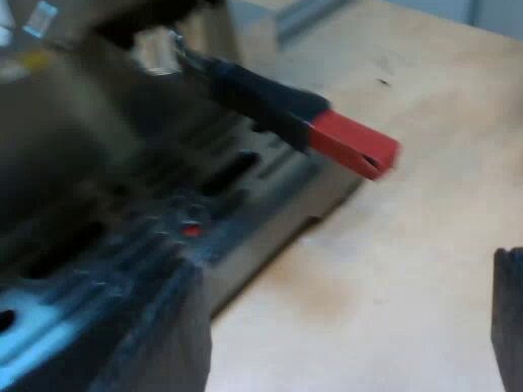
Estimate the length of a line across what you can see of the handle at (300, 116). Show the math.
Physical size ≈ 3.1 cm
Opposite edges: (288, 141), (312, 93)
Apparent size = sqrt((312 - 288)^2 + (141 - 93)^2) = 54 px
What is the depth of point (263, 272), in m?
0.442
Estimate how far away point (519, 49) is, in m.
0.680
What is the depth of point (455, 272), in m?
0.440
